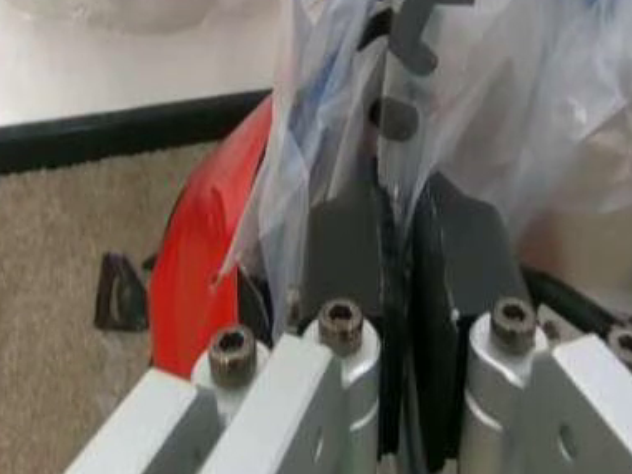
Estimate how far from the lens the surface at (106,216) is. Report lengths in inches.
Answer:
Depth: 21.1 in.
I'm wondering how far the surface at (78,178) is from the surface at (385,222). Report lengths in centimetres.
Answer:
Somewhere around 49.5 cm.
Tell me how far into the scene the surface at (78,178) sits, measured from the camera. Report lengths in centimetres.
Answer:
I'd say 54.1 cm.
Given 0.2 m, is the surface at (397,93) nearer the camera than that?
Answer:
yes
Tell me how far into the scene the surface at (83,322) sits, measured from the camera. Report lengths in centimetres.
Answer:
It's about 50.2 cm away.
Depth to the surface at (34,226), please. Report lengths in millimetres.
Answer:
About 519 mm from the camera.
